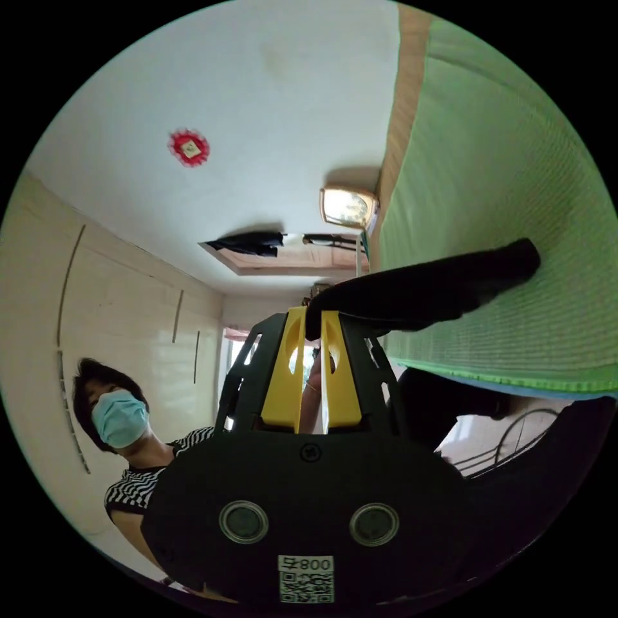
In camera coordinates, the surface at (x=236, y=201) has a depth of 1.31 metres.
Looking through the camera, the surface at (x=162, y=279) is about 2.44 metres away.
The camera sees the surface at (x=273, y=271) at a depth of 3.04 metres.
